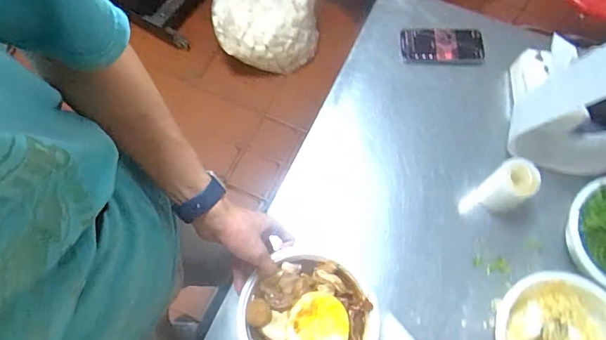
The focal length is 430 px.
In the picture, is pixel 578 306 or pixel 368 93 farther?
pixel 368 93

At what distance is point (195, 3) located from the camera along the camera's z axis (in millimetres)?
1634

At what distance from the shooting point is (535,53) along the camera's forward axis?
70.0 cm

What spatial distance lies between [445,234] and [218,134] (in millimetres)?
1063

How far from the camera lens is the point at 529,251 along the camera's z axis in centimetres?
63.4

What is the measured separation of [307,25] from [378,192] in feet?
3.514

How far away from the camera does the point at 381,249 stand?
0.639m

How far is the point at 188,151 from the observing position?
44.5cm

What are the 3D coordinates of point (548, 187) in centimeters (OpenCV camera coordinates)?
(38.4, 2.7, 67.2)

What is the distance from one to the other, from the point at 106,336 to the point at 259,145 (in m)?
1.167

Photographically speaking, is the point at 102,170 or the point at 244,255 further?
the point at 244,255

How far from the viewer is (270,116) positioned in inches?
64.99

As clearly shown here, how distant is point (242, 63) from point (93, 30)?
1.441m

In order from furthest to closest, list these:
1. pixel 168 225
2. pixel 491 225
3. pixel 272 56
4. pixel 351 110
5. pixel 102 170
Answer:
pixel 272 56 → pixel 351 110 → pixel 491 225 → pixel 168 225 → pixel 102 170

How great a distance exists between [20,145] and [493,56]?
74.5cm

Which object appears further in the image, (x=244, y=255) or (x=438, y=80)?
(x=438, y=80)

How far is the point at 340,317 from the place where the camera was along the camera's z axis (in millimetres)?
514

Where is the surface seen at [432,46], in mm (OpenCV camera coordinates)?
(229, -220, 759)

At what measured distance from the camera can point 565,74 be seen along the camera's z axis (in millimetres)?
601

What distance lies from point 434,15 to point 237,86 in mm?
1057

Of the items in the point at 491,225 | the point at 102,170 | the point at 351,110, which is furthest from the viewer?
the point at 351,110

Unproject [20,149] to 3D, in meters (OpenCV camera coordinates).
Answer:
(-0.153, -0.011, 0.232)

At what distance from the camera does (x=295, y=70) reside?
1727 millimetres
